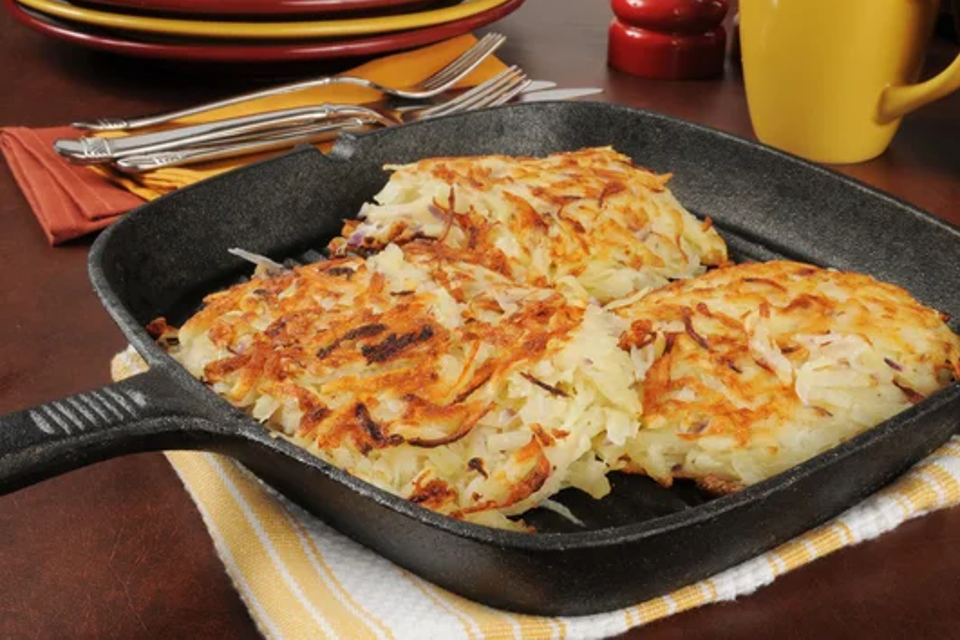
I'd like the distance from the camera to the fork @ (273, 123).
~790mm.
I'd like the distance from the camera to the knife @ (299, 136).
~790mm.
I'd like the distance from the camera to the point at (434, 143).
~761mm.
